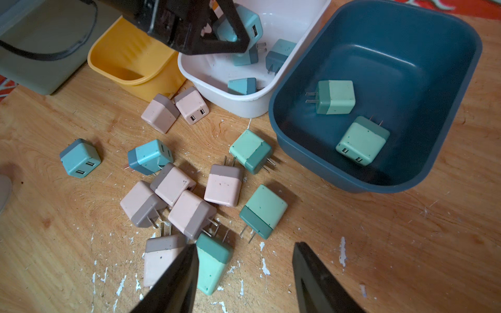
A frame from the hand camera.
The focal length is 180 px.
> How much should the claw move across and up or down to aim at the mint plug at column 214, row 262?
Left by 3.4 cm and down by 9.6 cm
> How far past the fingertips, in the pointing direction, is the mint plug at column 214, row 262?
5.7 cm
